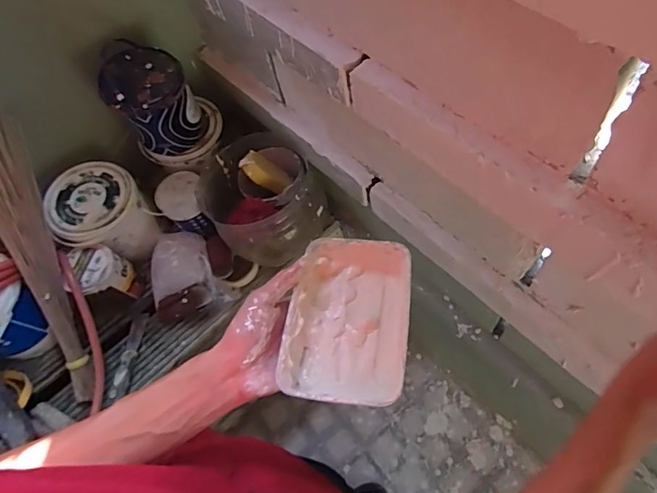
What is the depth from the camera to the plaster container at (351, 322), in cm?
45.4
